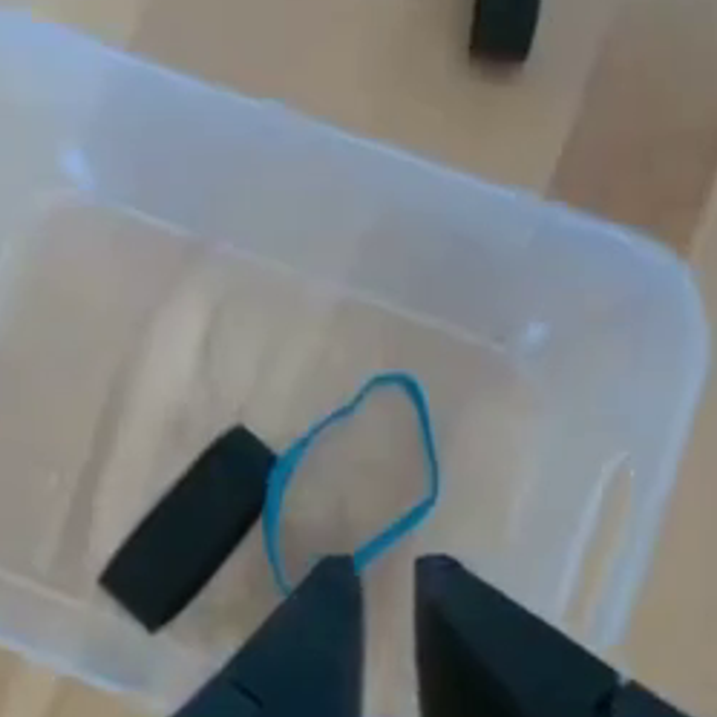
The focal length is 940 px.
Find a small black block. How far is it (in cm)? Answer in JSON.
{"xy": [185, 531], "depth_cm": 25.6}
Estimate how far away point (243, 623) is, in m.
0.273
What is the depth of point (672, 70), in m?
0.296
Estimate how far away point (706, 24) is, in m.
0.298
